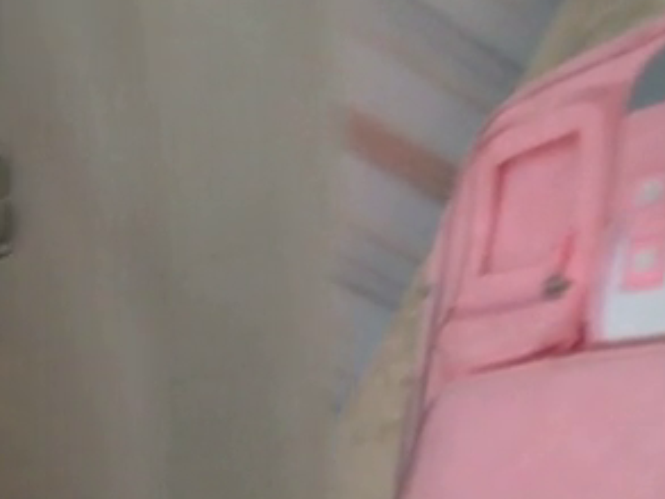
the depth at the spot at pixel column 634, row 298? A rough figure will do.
41 cm from the camera.

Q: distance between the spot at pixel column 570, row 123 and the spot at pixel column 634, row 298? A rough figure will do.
Roughly 14 cm in a straight line.

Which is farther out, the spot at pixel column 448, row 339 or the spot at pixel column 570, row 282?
The spot at pixel column 448, row 339, it's more distant.

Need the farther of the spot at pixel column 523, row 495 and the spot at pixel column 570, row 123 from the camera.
That's the spot at pixel column 570, row 123.

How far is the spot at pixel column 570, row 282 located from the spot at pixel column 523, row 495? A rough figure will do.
Around 12 cm.

